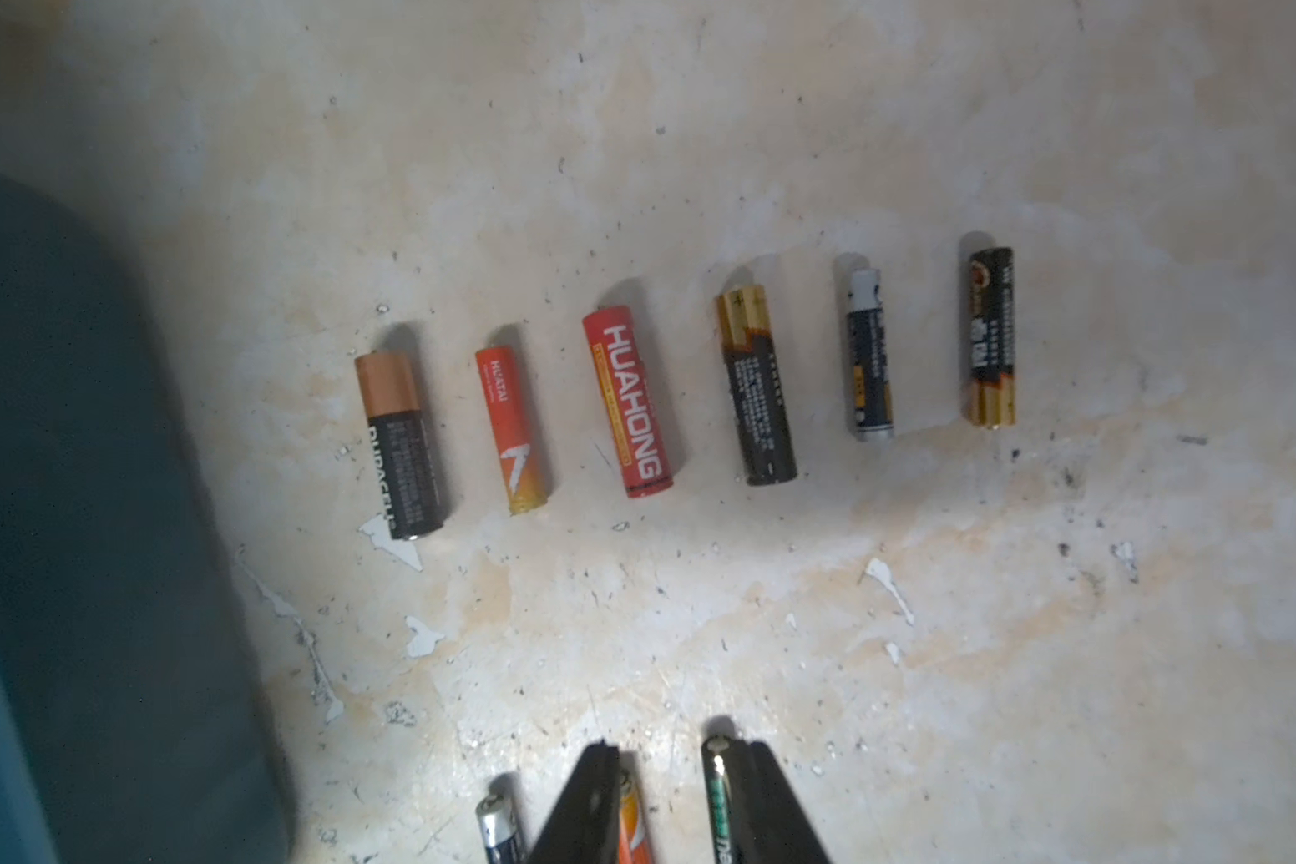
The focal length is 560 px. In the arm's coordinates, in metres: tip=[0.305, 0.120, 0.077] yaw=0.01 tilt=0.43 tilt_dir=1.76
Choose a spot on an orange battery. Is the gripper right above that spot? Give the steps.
Orange battery: at (497, 360)
Spot straight below the gripper: (685, 636)
Error right in the picture ≈ -0.051 m
Error up in the picture ≈ 0.073 m
Picture right, in the arm's axes = (cos(yaw), sin(yaw)) = (cos(0.01), sin(0.01)) = (1.000, 0.010)
Picture up, in the arm's axes = (-sin(yaw), cos(yaw)) = (-0.010, 1.000)
Move = error right × picture right + error up × picture up = -0.051 × (1.000, 0.010) + 0.073 × (-0.010, 1.000) = (-0.052, 0.072) m
New position = tip + move = (0.305, 0.120) + (-0.052, 0.072) = (0.253, 0.192) m
Length of the move = √((-0.052)² + 0.072²) = 0.089 m
Lined up (within 0.02 m)? 0.089 ≥ 0.02, so no
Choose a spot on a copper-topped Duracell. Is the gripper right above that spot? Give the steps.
Copper-topped Duracell: at (386, 377)
Spot straight below the gripper: (685, 636)
Error right in the picture ≈ -0.081 m
Error up in the picture ≈ 0.068 m
Picture right, in the arm's axes = (cos(yaw), sin(yaw)) = (cos(0.01), sin(0.01)) = (1.000, 0.010)
Picture up, in the arm's axes = (-sin(yaw), cos(yaw)) = (-0.010, 1.000)
Move = error right × picture right + error up × picture up = -0.081 × (1.000, 0.010) + 0.068 × (-0.010, 1.000) = (-0.082, 0.067) m
New position = tip + move = (0.305, 0.120) + (-0.082, 0.067) = (0.223, 0.187) m
Length of the move = √((-0.082)² + 0.067²) = 0.106 m
Lined up (within 0.02 m)? 0.106 ≥ 0.02, so no
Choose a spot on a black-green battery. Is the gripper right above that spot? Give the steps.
Black-green battery: at (864, 311)
Spot straight below the gripper: (685, 636)
Error right in the picture ≈ 0.046 m
Error up in the picture ≈ 0.085 m
Picture right, in the arm's axes = (cos(yaw), sin(yaw)) = (cos(0.01), sin(0.01)) = (1.000, 0.010)
Picture up, in the arm's axes = (-sin(yaw), cos(yaw)) = (-0.010, 1.000)
Move = error right × picture right + error up × picture up = 0.046 × (1.000, 0.010) + 0.085 × (-0.010, 1.000) = (0.045, 0.085) m
New position = tip + move = (0.305, 0.120) + (0.045, 0.085) = (0.350, 0.205) m
Length of the move = √(0.045² + 0.085²) = 0.096 m
Lined up (within 0.02 m)? 0.096 ≥ 0.02, so no
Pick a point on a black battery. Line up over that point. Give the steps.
Black battery: at (742, 305)
Spot straight below the gripper: (685, 636)
Error right in the picture ≈ 0.014 m
Error up in the picture ≈ 0.085 m
Picture right, in the arm's axes = (cos(yaw), sin(yaw)) = (cos(0.01), sin(0.01)) = (1.000, 0.010)
Picture up, in the arm's axes = (-sin(yaw), cos(yaw)) = (-0.010, 1.000)
Move = error right × picture right + error up × picture up = 0.014 × (1.000, 0.010) + 0.085 × (-0.010, 1.000) = (0.013, 0.085) m
New position = tip + move = (0.305, 0.120) + (0.013, 0.085) = (0.318, 0.205) m
Length of the move = √(0.013² + 0.085²) = 0.086 m
Already lined up (within 0.02 m)? 0.086 ≥ 0.02, so no
